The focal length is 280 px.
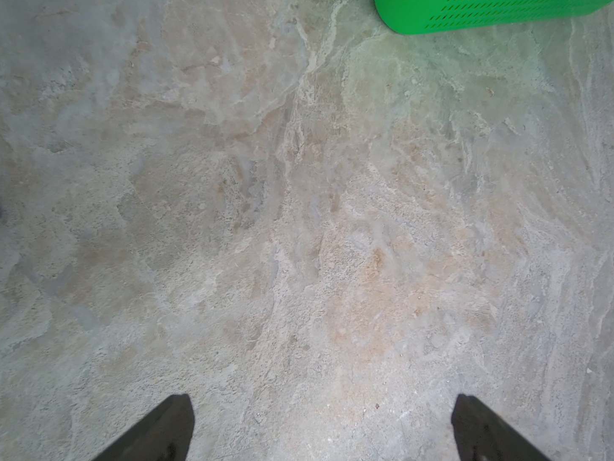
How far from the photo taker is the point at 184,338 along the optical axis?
0.220 meters

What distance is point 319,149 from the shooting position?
10.08 inches

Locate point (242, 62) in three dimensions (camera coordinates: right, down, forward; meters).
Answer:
(-0.055, -0.135, 0.253)

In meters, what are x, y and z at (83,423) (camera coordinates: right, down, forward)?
(-0.153, 0.124, 0.202)

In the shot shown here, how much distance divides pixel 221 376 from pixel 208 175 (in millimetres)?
148

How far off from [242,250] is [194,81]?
0.450ft

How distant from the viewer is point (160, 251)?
0.224 m

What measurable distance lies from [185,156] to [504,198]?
311 mm

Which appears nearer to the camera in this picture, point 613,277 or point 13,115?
point 13,115

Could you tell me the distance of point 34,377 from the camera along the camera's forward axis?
20.1 cm

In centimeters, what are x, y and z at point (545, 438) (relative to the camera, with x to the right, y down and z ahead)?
(23.9, 19.4, 26.0)

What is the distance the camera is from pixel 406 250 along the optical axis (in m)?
0.260

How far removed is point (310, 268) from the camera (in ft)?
0.795

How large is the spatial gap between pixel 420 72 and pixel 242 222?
0.226 metres

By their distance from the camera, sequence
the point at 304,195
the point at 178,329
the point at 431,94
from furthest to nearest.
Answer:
the point at 431,94 → the point at 304,195 → the point at 178,329

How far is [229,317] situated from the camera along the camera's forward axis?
227 mm

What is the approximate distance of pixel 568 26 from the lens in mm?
328

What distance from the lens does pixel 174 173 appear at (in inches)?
9.19

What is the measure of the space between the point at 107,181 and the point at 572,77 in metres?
0.496

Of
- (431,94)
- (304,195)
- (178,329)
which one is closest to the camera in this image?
(178,329)

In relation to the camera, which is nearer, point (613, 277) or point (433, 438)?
point (433, 438)

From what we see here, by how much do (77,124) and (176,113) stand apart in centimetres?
6.9

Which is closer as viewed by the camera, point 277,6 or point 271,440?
point 271,440
